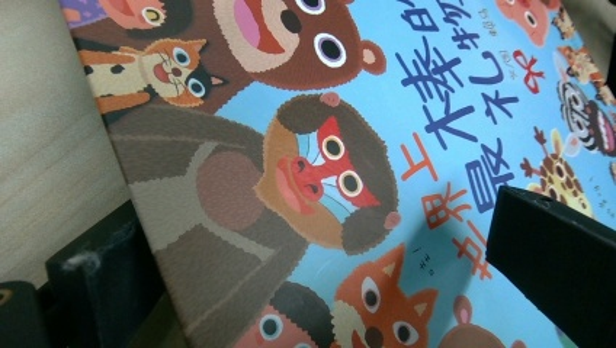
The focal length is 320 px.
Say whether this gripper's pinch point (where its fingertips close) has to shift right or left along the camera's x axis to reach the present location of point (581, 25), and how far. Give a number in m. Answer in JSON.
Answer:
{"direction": "right", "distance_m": 0.248}

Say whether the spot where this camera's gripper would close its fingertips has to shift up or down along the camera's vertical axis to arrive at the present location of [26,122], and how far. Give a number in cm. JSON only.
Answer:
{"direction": "up", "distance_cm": 2.1}

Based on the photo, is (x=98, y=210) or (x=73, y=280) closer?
(x=73, y=280)

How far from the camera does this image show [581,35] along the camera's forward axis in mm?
288

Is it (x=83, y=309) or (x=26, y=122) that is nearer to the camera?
(x=83, y=309)

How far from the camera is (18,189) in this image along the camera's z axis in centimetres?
8.4

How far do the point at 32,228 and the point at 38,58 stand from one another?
0.051m

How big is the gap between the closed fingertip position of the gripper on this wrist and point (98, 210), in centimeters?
7.5

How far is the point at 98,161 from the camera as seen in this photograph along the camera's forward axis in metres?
0.094

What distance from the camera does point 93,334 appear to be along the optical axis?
53 mm

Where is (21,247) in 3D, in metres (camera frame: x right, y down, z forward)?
(-0.074, 0.019, 0.081)

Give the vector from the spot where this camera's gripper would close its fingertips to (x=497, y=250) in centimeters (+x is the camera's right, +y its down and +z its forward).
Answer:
(4.2, 1.5, -2.6)

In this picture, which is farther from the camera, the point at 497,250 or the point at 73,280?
the point at 497,250

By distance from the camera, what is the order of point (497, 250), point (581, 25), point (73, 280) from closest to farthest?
point (73, 280) < point (497, 250) < point (581, 25)

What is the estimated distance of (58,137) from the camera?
0.299 ft

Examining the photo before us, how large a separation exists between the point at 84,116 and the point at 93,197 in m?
0.026

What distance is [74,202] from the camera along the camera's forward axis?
8.9cm

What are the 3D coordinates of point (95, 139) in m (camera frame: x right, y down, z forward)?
(-0.064, -0.010, 0.095)

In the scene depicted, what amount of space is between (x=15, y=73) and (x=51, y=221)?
0.147 feet

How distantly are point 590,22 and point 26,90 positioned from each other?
436 millimetres

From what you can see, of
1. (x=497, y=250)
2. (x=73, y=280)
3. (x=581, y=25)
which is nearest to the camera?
(x=73, y=280)

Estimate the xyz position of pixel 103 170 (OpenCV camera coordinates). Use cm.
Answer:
(-6.1, -0.1, 9.4)

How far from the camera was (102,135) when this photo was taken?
0.096 meters

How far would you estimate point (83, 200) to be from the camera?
0.090m

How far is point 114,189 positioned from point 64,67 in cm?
4.1

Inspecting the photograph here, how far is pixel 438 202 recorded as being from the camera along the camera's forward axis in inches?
3.72

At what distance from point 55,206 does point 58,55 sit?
0.047 meters
